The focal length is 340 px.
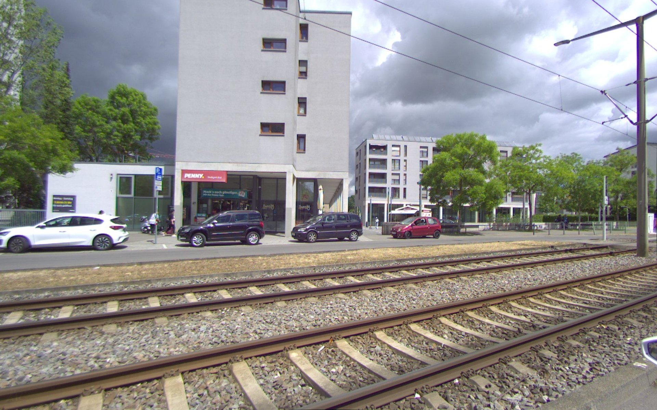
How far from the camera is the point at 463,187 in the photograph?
88.6 feet

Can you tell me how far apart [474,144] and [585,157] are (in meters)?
24.2

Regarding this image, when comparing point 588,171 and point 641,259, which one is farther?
point 588,171

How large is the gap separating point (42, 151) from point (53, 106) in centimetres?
2009

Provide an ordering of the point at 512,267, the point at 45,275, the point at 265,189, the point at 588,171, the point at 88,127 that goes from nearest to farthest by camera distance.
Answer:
the point at 45,275, the point at 512,267, the point at 265,189, the point at 588,171, the point at 88,127

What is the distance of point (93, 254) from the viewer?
464 inches

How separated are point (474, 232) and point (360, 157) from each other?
47621 mm

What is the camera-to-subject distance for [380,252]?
1204 cm

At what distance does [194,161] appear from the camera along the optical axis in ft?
73.8

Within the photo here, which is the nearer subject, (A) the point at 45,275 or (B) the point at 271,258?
(A) the point at 45,275

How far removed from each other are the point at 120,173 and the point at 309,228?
53.9 feet

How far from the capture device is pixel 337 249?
13.1 m

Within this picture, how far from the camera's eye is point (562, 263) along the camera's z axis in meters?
11.4

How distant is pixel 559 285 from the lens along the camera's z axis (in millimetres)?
7814

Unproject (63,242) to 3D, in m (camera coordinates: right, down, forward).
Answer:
(-10.69, 1.33, 13.44)

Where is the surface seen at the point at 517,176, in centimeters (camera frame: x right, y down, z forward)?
(1703, -272, 3071)

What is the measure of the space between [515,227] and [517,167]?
209 inches

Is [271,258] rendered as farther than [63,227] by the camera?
No

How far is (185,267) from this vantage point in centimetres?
873

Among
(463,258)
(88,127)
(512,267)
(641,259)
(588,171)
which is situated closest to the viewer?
(512,267)

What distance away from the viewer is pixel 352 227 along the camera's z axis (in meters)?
20.3

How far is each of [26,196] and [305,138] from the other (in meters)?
27.1

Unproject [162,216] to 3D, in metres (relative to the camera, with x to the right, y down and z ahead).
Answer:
(-10.51, 0.54, 21.00)
